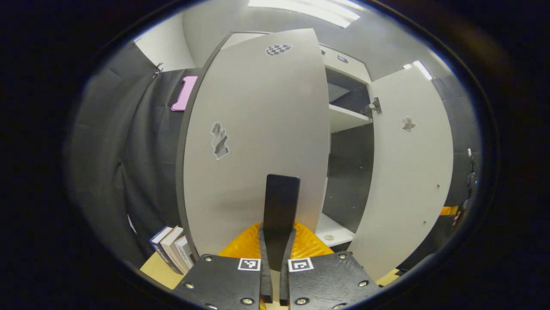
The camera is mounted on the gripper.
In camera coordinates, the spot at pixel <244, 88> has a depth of 13.9 cm.
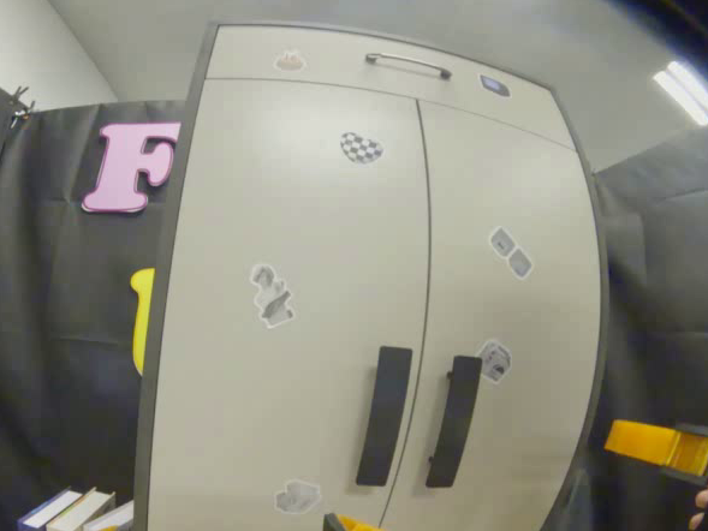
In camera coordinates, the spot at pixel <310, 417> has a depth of 34.4 cm.
